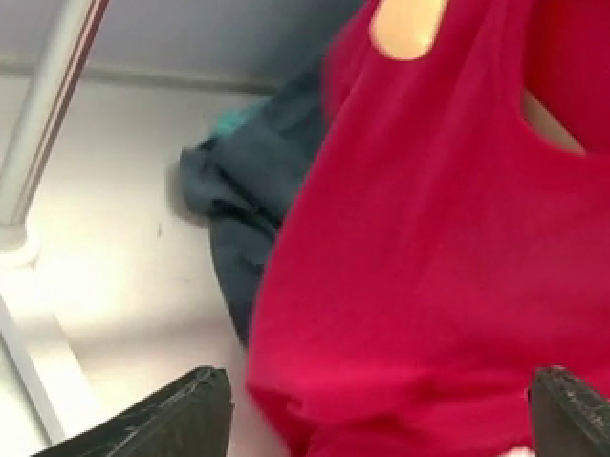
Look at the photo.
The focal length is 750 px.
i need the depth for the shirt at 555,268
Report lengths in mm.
411 mm
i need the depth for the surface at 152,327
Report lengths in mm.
583 mm
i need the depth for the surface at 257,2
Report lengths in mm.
846 mm
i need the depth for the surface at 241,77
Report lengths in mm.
913 mm
